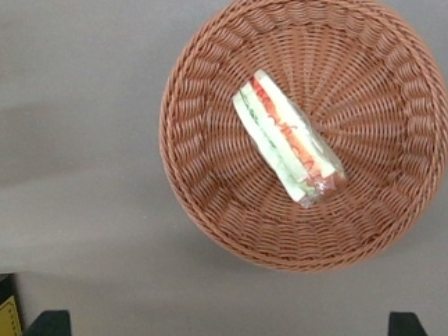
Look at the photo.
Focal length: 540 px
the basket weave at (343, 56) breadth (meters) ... 0.293
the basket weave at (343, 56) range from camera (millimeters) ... 573
